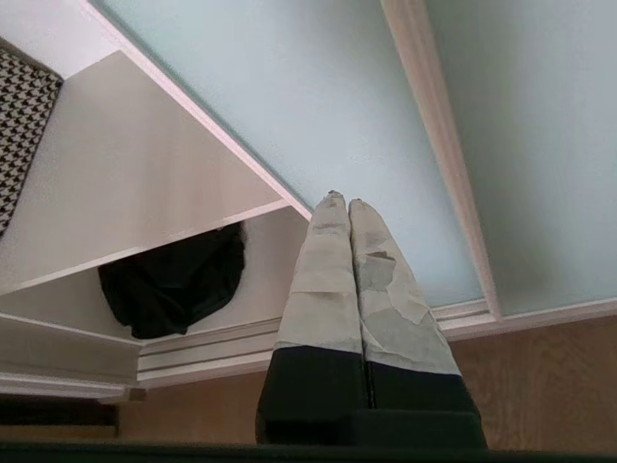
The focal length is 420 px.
### What's the depth of point <251, 27> in this frame?
From where the picture was taken, point <251, 27> is about 0.245m away.

### Please tell me the depth of point <504, 231> as seen from the camera.
The range from the camera to point <504, 231> is 0.462m.

### What's farther from the viewpoint: point <109, 230> or point <78, 91>?
Of point <109, 230> and point <78, 91>, the more remote from the camera is point <78, 91>.

### Depth ordering question: point <555, 191> in front of point <155, 127> relative to the camera?
yes

### Is point <587, 316> out past 1m from the camera?
no

### Can you measure point <504, 231> to point <155, 127>?
The 3D distance between point <504, 231> and point <155, 127> comes to 0.570m.

### How far off is point <587, 316> from point <109, 230>?
The Euclidean distance from point <109, 230> to point <587, 316> measures 0.874m.

